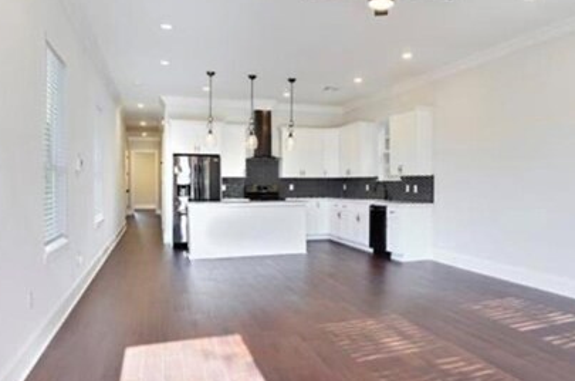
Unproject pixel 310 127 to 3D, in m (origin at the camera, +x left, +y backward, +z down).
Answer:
(-0.51, -10.39, -1.35)

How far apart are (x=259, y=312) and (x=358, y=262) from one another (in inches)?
117

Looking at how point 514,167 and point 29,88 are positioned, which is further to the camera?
point 514,167

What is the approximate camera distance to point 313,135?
32.9 feet

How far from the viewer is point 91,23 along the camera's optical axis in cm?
532

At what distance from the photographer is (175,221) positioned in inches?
366

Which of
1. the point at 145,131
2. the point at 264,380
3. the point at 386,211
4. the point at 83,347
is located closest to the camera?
the point at 264,380

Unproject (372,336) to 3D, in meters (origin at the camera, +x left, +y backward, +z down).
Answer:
(-0.67, -3.72, 1.13)

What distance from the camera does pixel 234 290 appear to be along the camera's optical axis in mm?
5389

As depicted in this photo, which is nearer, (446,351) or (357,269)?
(446,351)

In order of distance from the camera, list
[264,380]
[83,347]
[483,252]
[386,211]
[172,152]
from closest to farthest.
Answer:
[264,380] → [83,347] → [483,252] → [386,211] → [172,152]

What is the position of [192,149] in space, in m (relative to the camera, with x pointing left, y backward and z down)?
(1.77, -9.47, -0.77)

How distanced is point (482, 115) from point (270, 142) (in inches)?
173

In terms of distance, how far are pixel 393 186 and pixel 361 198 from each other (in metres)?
1.29

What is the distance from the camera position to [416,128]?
7204mm

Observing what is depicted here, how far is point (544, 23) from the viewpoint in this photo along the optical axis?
15.9 ft

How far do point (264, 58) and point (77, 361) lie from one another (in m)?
4.39

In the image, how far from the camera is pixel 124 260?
764 centimetres

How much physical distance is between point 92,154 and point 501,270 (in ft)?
17.5

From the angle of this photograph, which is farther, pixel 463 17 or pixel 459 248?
pixel 459 248

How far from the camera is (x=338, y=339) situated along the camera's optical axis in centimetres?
368

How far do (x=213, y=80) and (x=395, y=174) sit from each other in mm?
3316

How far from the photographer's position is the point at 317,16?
190 inches
